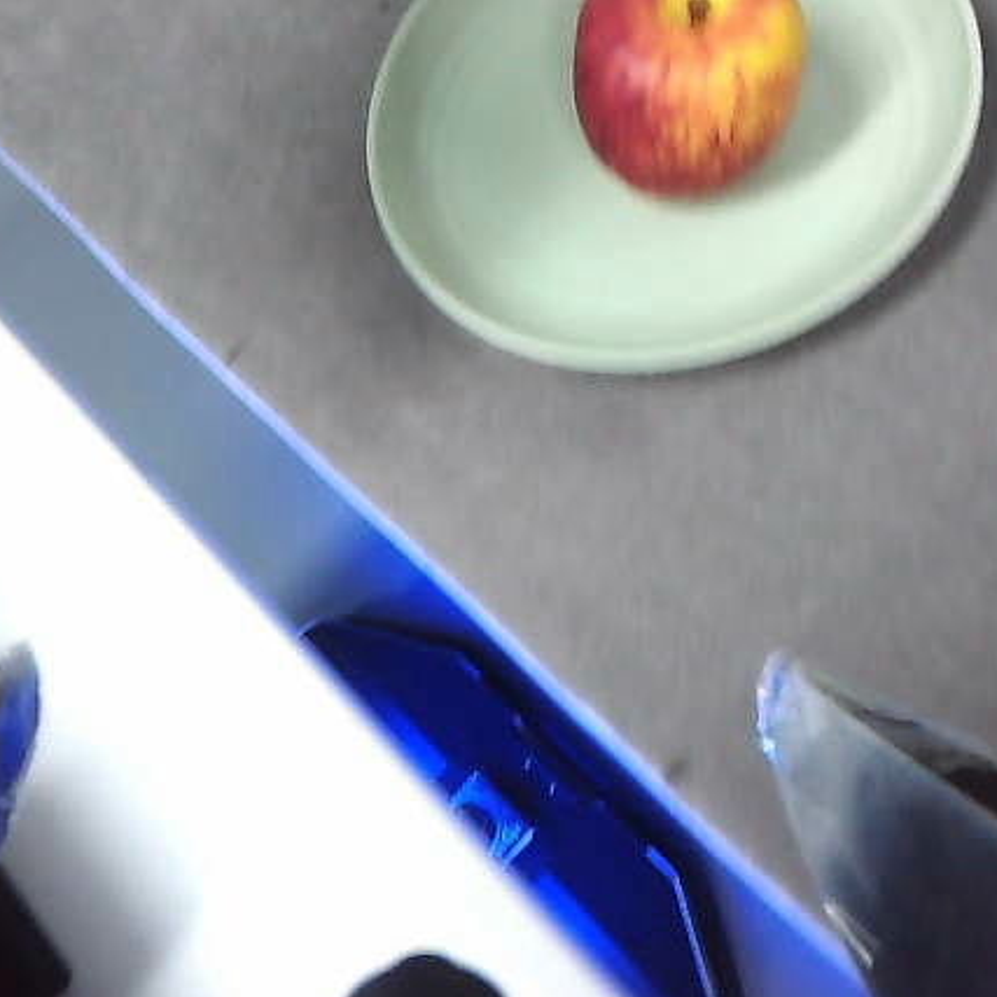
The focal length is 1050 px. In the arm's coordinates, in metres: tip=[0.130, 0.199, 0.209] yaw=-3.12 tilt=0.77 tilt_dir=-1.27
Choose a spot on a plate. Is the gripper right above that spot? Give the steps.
Plate: at (531, 251)
Where the gripper would land: (653, 853)
Error right in the picture ≈ -0.006 m
Error up in the picture ≈ 0.187 m
Picture right, in the arm's axes = (cos(yaw), sin(yaw)) = (cos(-3.12), sin(-3.12)) = (-1.000, -0.022)
Picture up, in the arm's axes = (-sin(yaw), cos(yaw)) = (0.022, -1.000)
Move = error right × picture right + error up × picture up = -0.006 × (-1.000, -0.022) + 0.187 × (0.022, -1.000) = (0.010, -0.187) m
Target = tip + move = (0.130, 0.199) + (0.010, -0.187) = (0.140, 0.012) m
Length of the move = √(0.010² + (-0.187)²) = 0.187 m
Lined up (within 0.02 m)? 0.187 ≥ 0.02, so no
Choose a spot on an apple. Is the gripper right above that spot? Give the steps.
Apple: at (692, 61)
Where the gripper would land: (653, 853)
Error right in the picture ≈ 0.050 m
Error up in the picture ≈ 0.198 m
Picture right, in the arm's axes = (cos(yaw), sin(yaw)) = (cos(-3.12), sin(-3.12)) = (-1.000, -0.022)
Picture up, in the arm's axes = (-sin(yaw), cos(yaw)) = (0.022, -1.000)
Move = error right × picture right + error up × picture up = 0.050 × (-1.000, -0.022) + 0.198 × (0.022, -1.000) = (-0.046, -0.199) m
Target = tip + move = (0.130, 0.199) + (-0.046, -0.199) = (0.084, 0.000) m
Length of the move = √((-0.046)² + (-0.199)²) = 0.204 m
Lined up (within 0.02 m)? 0.204 ≥ 0.02, so no
